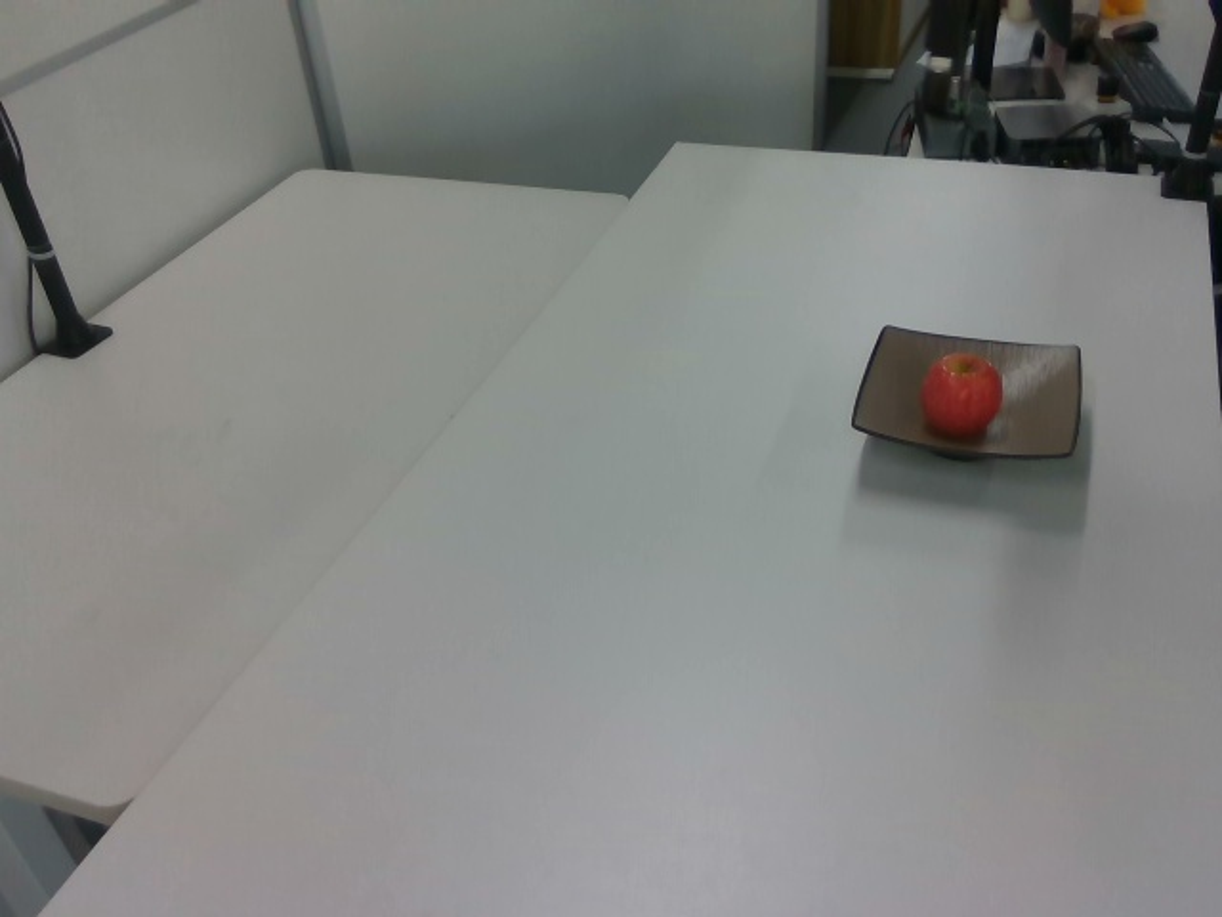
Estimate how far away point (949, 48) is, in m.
0.906
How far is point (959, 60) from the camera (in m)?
1.016
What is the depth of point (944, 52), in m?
0.919
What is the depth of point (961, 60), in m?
1.015
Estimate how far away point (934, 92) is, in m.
0.942
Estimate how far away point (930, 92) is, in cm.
94.4
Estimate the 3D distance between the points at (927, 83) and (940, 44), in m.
0.044
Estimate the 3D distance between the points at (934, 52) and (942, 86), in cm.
2.8
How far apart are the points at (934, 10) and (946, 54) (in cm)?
3.9
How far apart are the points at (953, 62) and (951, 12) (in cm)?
4.7
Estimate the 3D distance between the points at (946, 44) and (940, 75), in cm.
3.3
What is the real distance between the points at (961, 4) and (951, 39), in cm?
2.6
